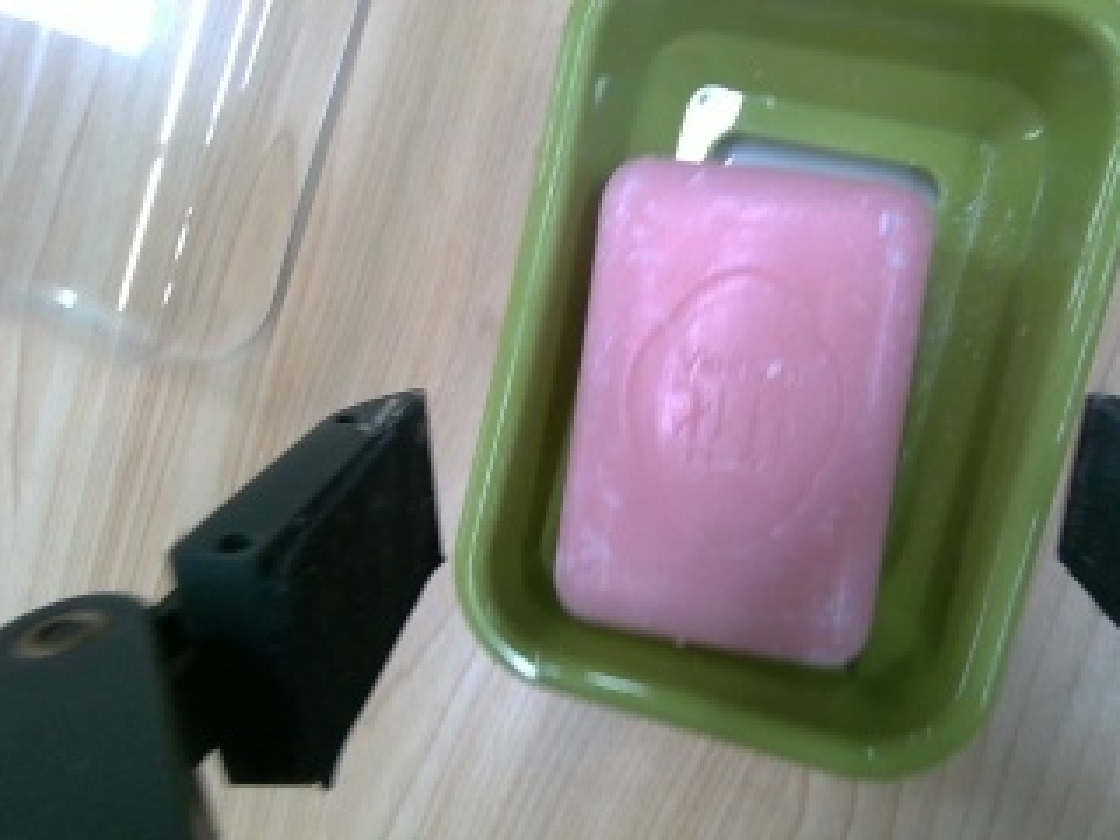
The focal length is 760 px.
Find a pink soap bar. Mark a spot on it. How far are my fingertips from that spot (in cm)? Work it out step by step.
Where the fingertips would meet: pixel (740, 433), depth: about 11.2 cm
Pink soap bar: pixel (761, 267), depth: about 11.2 cm
Forward = object depth - fingertip depth = 11.2 - 11.2 = 0.0 cm
Right of the fingertips: about 0.3 cm
Down from the fingertips: about -2.4 cm
Distance = sqrt(forward^2 + right^2 + down^2) = sqrt(0.0^2 + 0.3^2 + (-2.4)^2) = 2.4 cm
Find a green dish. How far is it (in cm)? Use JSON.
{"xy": [985, 92], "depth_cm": 12.4}
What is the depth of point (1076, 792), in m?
0.15
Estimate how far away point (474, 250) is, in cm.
16.2
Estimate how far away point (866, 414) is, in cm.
11.1
